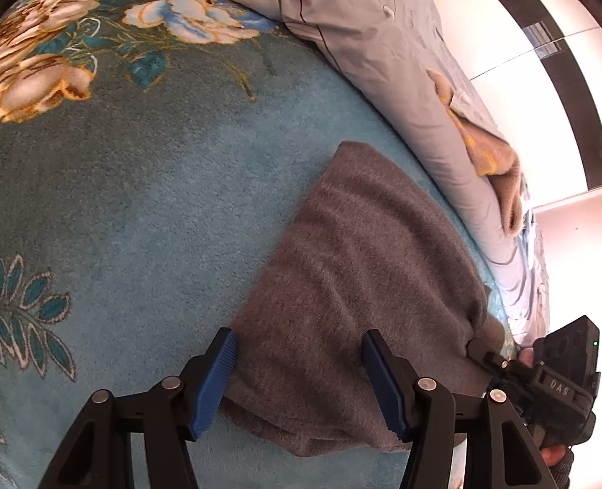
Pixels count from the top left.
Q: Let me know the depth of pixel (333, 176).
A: Around 16.4 centimeters.
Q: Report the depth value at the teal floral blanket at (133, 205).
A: Around 12.6 centimeters.
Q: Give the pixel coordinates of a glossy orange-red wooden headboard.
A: I can't tell, because I don't see any glossy orange-red wooden headboard.
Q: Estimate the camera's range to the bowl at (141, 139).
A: I don't see any bowl in this image.
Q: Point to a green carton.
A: I don't see any green carton in this image.
